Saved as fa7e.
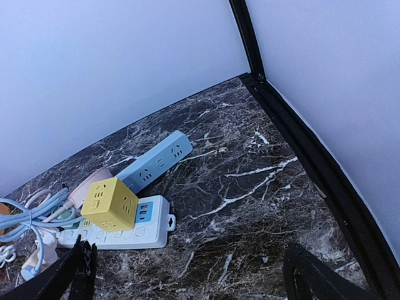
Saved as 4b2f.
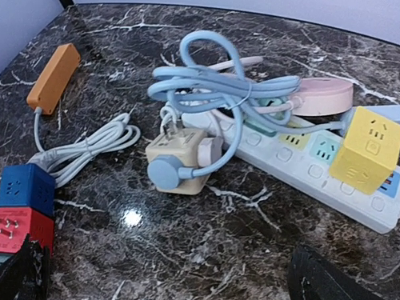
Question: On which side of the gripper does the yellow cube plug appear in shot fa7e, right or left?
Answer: left

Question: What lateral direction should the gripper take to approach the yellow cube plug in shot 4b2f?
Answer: right

